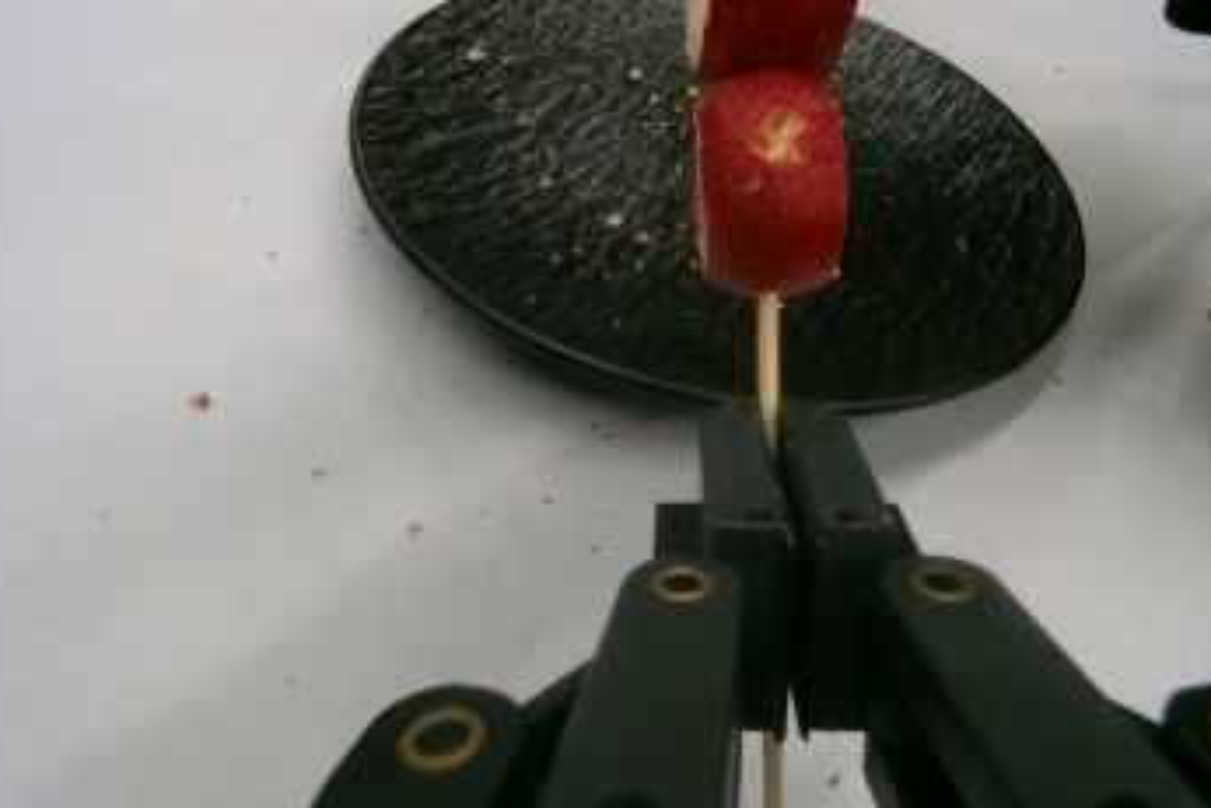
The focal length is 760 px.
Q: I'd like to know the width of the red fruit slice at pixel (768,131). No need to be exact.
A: Around 2 cm.
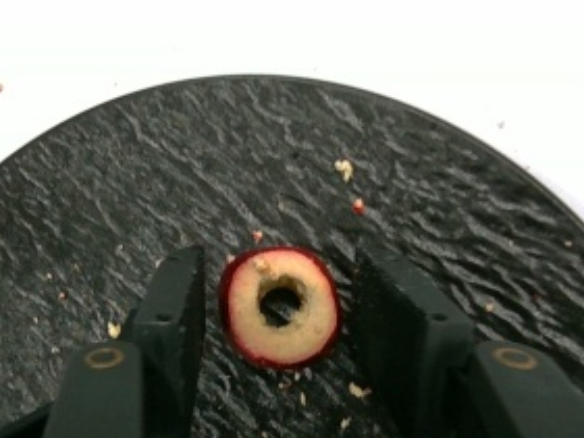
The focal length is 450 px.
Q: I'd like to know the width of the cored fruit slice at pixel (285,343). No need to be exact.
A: Around 3 cm.
